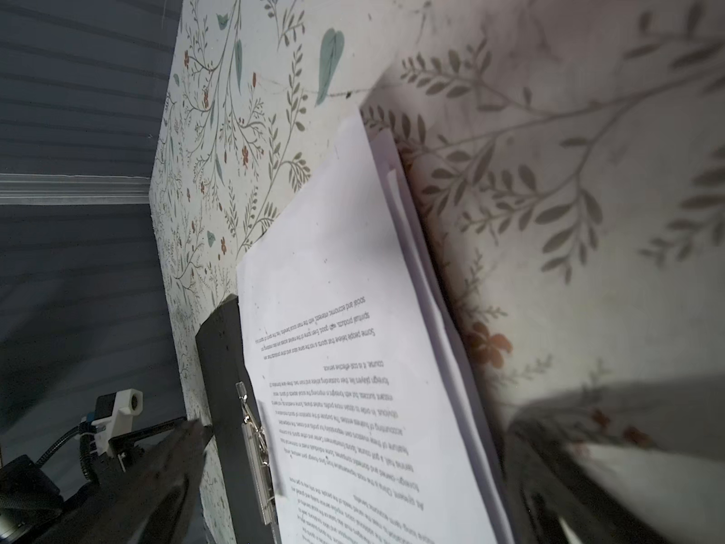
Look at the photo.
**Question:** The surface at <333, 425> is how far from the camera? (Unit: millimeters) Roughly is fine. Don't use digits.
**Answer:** One hundred seventy millimetres

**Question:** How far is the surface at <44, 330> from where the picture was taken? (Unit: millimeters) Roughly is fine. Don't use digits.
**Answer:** Six hundred four millimetres

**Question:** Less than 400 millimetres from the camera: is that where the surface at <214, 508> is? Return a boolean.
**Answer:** False

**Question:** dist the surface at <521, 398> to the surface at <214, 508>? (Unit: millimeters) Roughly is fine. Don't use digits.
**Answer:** Six hundred sixty-nine millimetres

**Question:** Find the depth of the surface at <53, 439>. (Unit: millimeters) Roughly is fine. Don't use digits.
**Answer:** Five hundred ninety millimetres

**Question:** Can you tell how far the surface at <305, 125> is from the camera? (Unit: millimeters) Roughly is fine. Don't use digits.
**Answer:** One hundred sixty-four millimetres

